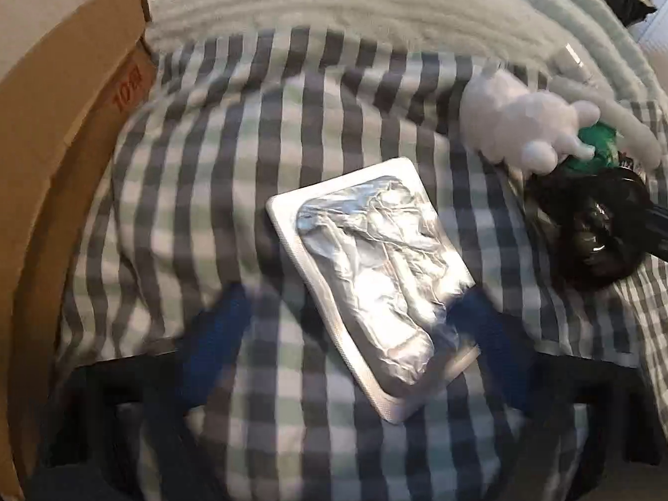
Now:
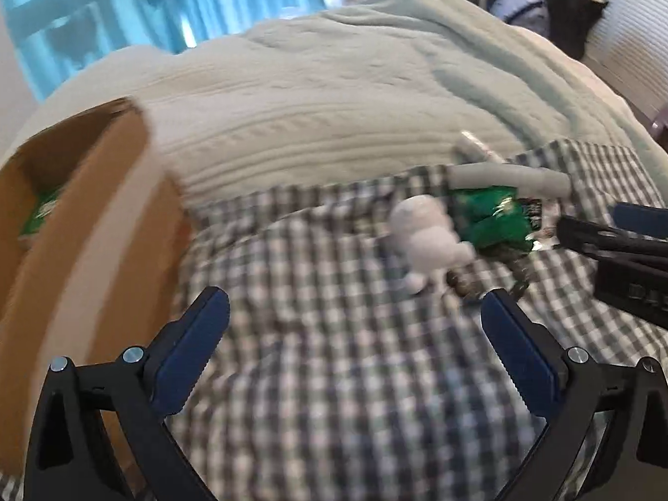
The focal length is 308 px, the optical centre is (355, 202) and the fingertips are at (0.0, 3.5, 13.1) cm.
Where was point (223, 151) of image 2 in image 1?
out of view
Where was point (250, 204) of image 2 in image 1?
[255, 47]
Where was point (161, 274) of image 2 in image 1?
[80, 141]
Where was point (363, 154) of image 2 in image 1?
[442, 21]
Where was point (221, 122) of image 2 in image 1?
out of view
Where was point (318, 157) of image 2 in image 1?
[375, 6]
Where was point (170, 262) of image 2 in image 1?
[104, 126]
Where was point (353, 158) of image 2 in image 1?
[427, 22]
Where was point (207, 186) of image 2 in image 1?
[191, 23]
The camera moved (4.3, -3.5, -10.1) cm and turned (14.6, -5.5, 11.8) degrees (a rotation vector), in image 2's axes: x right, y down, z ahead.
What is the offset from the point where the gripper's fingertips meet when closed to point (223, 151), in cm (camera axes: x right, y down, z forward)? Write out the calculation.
Same point in image 1: out of view, so can't triangulate
Depth by eye: about 29.5 cm
Right of the camera: about -13.6 cm
Down from the camera: about -5.3 cm
Offset = (right, down, depth) - fingertips = (-13.6, -5.3, 29.5) - (0.0, 3.5, 13.1) = (-13.6, -8.8, 16.4) cm
Between the fingers? no
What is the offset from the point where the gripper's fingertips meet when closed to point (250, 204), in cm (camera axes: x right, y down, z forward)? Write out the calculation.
Same point in image 1: (255, 47)
Lens distortion: too large to triangulate
Depth by eye: about 26.3 cm
Right of the camera: about -9.3 cm
Down from the camera: about 0.2 cm
Offset = (right, down, depth) - fingertips = (-9.3, 0.2, 26.3) - (0.0, 3.5, 13.1) = (-9.3, -3.3, 13.2) cm
Between the fingers? no
